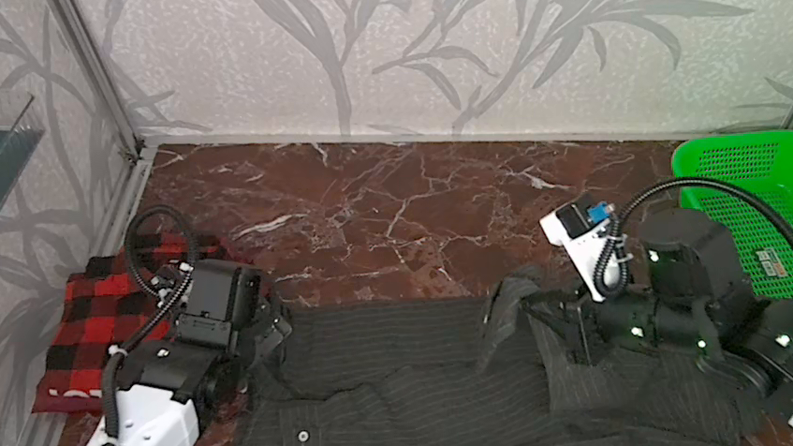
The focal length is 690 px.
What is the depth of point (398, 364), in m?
0.95
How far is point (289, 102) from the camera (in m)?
1.23
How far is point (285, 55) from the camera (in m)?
1.16
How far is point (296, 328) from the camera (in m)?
0.99
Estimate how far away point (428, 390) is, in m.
0.93
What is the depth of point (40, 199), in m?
1.03
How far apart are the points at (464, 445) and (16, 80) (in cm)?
79.4
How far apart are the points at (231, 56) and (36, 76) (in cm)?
28.9
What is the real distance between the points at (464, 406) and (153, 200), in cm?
63.7
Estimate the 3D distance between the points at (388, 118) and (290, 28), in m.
0.24
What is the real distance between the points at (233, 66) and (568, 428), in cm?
78.4
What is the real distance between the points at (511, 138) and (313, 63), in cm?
38.2
